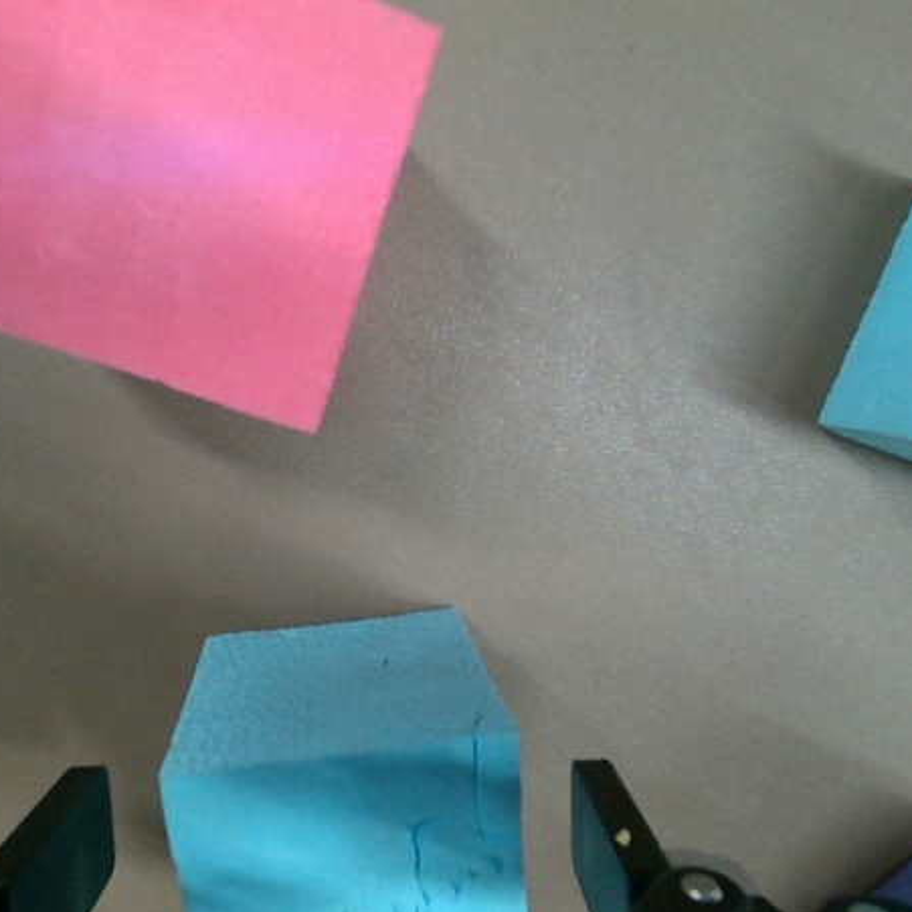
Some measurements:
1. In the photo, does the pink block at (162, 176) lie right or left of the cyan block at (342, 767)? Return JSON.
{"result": "left"}
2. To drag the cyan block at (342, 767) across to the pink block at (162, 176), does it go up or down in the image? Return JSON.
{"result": "up"}
